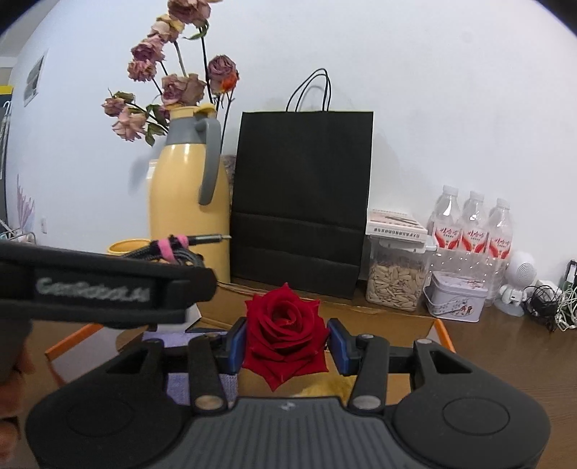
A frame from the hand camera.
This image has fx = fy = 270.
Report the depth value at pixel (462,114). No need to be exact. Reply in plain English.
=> The estimated depth of pixel (462,114) from the camera is 41 centimeters.
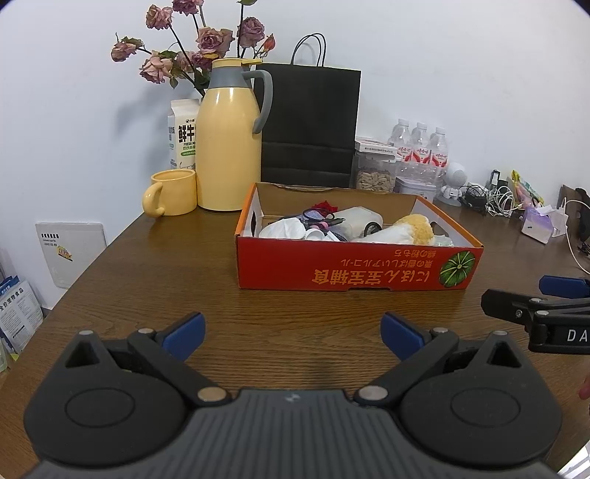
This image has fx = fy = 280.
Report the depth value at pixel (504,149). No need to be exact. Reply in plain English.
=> The estimated depth of pixel (504,149) from the camera is 72 centimeters.
